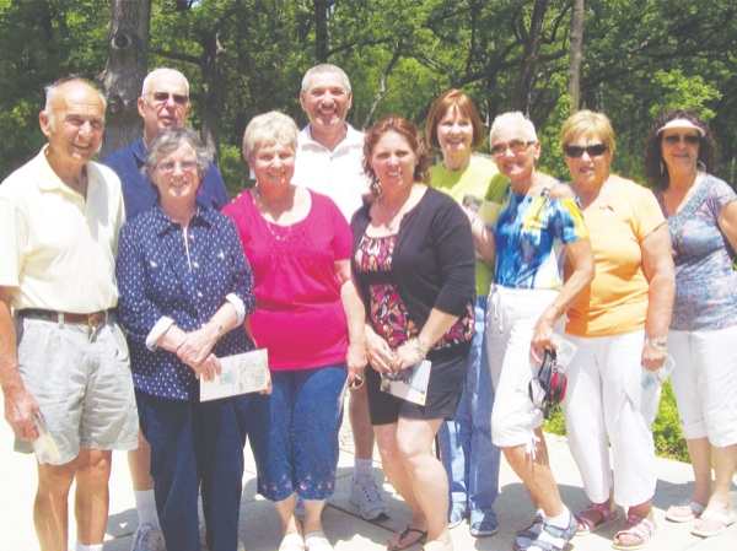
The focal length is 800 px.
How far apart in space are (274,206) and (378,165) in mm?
516

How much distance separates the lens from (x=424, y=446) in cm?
351

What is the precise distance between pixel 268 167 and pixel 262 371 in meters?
0.89

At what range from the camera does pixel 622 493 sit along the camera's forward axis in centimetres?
382

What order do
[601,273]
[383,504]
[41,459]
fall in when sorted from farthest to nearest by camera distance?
[383,504] > [601,273] > [41,459]

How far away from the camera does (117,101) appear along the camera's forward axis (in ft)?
31.4

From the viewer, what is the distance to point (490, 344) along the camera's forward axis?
12.4ft

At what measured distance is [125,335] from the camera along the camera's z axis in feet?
11.1

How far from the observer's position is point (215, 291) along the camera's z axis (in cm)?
332

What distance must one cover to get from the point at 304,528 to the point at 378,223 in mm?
1525

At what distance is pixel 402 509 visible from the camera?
4402 millimetres

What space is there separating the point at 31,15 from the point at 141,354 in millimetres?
16850

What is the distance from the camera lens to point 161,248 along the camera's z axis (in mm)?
3266

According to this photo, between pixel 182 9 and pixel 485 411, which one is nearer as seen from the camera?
pixel 485 411

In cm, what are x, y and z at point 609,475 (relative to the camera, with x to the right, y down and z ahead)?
(118, 98, 393)

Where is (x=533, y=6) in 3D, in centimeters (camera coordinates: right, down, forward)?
(391, -636, 1894)

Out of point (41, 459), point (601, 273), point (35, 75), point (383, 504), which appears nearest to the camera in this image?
point (41, 459)

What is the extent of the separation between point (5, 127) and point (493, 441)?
18321 mm

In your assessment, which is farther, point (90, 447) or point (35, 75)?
point (35, 75)

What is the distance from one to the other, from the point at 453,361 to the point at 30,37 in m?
17.0

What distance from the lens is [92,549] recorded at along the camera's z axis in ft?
11.1

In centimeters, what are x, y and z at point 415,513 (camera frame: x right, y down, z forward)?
(23, 116, 390)

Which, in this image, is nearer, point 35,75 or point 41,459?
point 41,459
